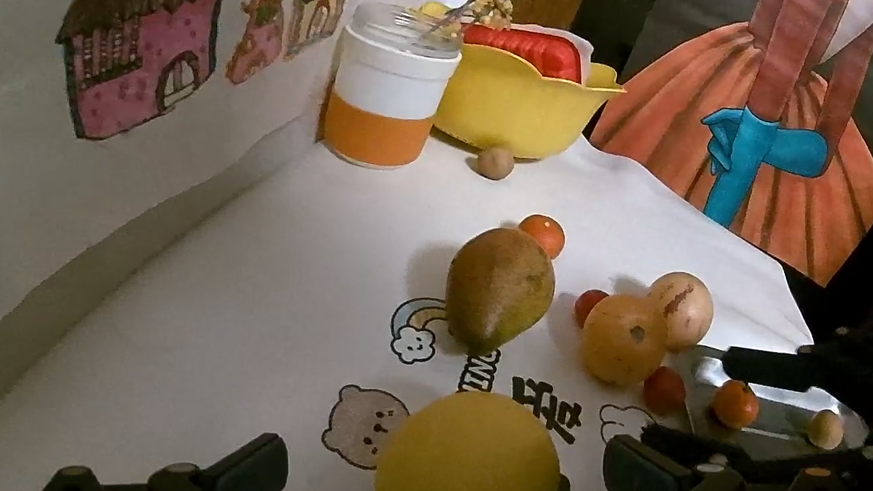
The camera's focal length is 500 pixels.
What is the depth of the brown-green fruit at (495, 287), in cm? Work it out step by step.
True size ≈ 4.8 cm
Edge pixels: (467, 243), (523, 331)
Apparent size = √((523 − 467)² + (331 − 243)²) = 104 px
Distance from the camera = focal length × true size ÷ apparent size = 500 × 4.8 ÷ 104 = 23.1 cm
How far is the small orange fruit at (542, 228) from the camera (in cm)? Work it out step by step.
True size ≈ 3.0 cm
Edge pixels: (529, 216), (562, 248)
Apparent size = √((562 − 529)² + (248 − 216)²) = 46 px
Distance from the camera = focal length × true size ÷ apparent size = 500 × 3.0 ÷ 46 = 32.6 cm
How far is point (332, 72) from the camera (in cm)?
31.7
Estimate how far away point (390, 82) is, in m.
0.295
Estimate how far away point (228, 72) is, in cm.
18.9
